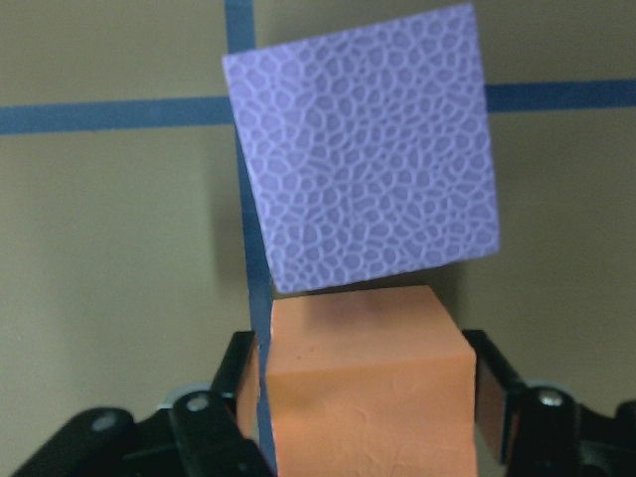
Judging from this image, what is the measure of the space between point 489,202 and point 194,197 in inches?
4.37

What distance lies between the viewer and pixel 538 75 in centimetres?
16.9

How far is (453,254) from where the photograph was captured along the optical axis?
0.118 meters

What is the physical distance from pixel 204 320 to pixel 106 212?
0.057 metres

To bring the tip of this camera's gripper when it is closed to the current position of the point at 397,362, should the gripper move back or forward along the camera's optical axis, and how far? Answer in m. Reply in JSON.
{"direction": "back", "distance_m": 0.030}

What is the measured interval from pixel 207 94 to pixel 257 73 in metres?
0.070

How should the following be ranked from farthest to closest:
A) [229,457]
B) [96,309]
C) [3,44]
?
[96,309] > [3,44] > [229,457]

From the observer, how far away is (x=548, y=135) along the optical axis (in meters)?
0.174

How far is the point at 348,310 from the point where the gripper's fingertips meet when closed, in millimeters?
14

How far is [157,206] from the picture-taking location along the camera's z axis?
179mm

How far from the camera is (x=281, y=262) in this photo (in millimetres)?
118

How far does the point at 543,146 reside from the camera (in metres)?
0.175

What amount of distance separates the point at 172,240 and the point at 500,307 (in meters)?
0.135

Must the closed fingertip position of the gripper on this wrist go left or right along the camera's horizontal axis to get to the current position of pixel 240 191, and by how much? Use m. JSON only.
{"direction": "left", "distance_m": 0.044}

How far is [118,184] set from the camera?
0.177m

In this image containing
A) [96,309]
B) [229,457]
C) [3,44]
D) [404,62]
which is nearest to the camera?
[229,457]

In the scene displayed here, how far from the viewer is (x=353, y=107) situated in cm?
10.9

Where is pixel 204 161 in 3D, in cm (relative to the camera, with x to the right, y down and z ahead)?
(-4.6, -2.8, 17.5)

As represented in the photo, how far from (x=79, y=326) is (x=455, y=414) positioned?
15.1 centimetres

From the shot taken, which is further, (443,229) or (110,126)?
(110,126)

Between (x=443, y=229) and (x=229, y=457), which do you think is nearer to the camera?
(x=229, y=457)

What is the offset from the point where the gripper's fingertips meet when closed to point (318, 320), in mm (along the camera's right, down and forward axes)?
(-14, -10, 0)

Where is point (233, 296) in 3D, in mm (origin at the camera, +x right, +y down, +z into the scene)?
(-38, 24, 188)

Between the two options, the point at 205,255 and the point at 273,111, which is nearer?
the point at 273,111

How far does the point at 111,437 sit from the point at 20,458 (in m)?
0.153

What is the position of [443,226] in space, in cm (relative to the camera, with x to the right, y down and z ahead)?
(2.9, -0.3, 11.6)

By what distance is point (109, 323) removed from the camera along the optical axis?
190mm
